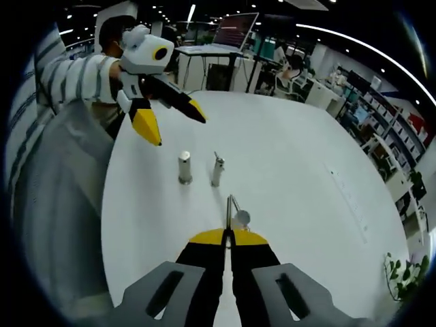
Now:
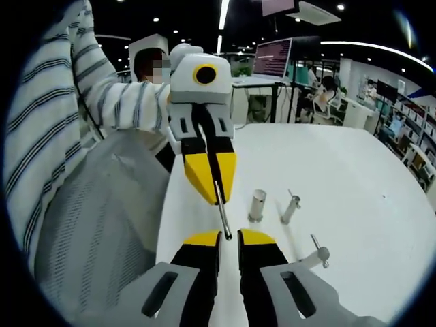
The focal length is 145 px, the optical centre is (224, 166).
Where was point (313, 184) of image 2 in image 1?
[251, 151]
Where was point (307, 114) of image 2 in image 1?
[268, 88]
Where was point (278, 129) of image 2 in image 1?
[226, 97]
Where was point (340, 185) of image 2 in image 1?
[282, 155]
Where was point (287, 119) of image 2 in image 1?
[245, 90]
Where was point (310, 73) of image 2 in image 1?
[280, 50]
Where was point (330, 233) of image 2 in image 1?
[264, 199]
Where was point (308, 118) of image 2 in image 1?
[269, 91]
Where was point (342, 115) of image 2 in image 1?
[305, 94]
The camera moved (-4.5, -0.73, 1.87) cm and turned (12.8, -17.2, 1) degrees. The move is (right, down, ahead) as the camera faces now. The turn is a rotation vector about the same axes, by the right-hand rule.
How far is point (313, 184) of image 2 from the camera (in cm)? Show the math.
Match in image 1: (251, 151)
Lens distortion: too large to triangulate
Depth ≈ 29.1 cm
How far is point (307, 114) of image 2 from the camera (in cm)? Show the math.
Match in image 1: (268, 88)
Lens distortion: too large to triangulate
Depth ≈ 216.3 cm
